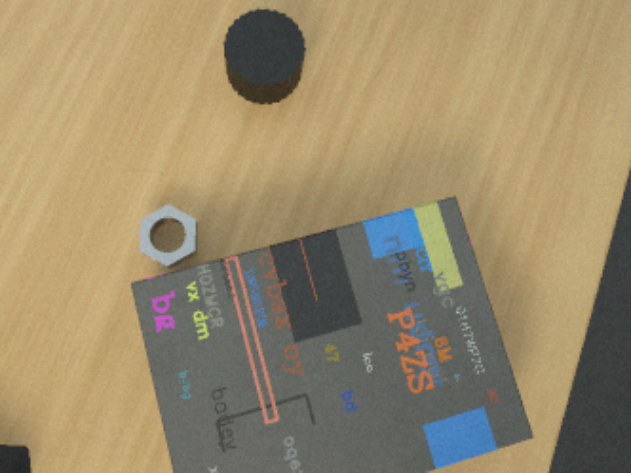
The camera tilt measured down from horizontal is 81°.
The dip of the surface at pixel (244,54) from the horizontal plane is 0°.
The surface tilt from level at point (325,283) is 0°.
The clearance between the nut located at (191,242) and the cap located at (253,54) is 2.0 inches.
